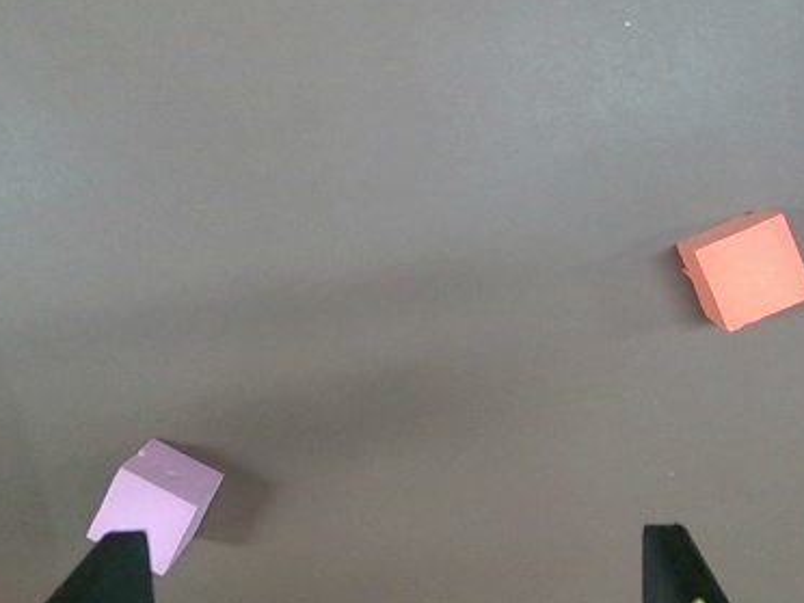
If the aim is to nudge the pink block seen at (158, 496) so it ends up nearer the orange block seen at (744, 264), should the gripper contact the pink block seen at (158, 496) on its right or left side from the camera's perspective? left
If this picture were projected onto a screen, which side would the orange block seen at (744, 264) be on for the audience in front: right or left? right
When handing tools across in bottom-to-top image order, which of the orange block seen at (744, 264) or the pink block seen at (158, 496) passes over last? the orange block
